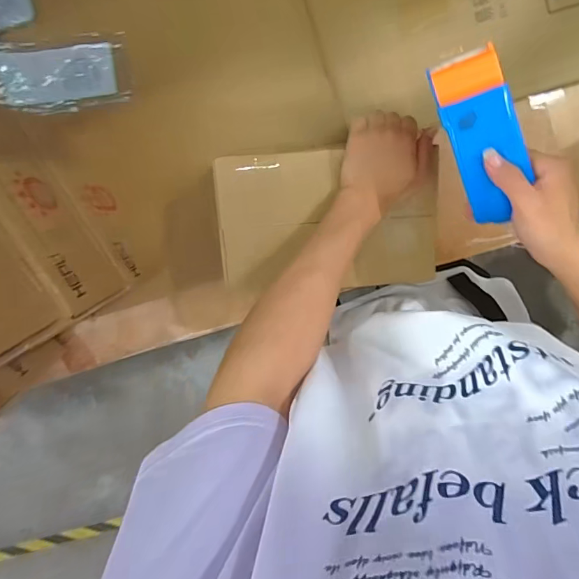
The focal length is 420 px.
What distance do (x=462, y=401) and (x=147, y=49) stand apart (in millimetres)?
626

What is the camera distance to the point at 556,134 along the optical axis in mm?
554

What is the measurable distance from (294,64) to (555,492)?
2.105ft

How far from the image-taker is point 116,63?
1.938 feet

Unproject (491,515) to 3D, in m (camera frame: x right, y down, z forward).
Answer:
(0.099, 0.106, 0.216)

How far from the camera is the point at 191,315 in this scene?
0.709 metres

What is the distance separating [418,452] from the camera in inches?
10.19

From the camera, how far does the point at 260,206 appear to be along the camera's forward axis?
520mm

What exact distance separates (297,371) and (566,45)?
0.579 m

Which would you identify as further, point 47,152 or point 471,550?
point 47,152

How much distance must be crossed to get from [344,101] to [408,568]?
51.6 centimetres

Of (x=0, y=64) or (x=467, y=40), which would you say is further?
(x=0, y=64)

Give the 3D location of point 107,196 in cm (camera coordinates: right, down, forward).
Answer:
(-25.7, -14.1, 59.8)

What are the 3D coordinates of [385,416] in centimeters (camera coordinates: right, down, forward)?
(7.0, 8.5, 30.7)

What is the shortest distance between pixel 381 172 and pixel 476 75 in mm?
143

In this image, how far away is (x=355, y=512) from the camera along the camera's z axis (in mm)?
250

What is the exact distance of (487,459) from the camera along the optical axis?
0.811 feet

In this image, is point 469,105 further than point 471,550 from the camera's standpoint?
Yes

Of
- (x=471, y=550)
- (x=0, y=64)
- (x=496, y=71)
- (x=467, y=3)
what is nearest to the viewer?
(x=471, y=550)

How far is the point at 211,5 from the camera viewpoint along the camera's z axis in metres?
0.588

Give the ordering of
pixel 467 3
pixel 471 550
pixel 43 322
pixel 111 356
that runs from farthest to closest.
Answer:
1. pixel 111 356
2. pixel 467 3
3. pixel 43 322
4. pixel 471 550

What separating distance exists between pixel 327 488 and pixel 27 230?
15.29 inches

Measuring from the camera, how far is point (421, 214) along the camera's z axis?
49.2 cm
